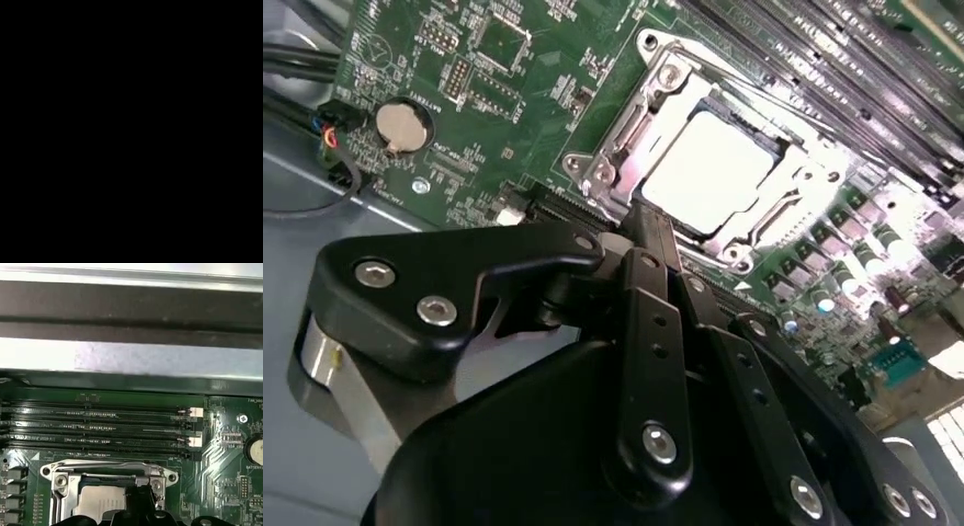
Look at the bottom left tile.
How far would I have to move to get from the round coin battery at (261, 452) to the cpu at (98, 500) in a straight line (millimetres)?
124

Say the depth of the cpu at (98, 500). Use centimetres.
18.9

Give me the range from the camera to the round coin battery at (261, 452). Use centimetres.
19.9

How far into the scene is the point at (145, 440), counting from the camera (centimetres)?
20.0

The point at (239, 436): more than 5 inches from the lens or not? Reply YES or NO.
YES

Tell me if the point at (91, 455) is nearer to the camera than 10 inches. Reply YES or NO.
YES

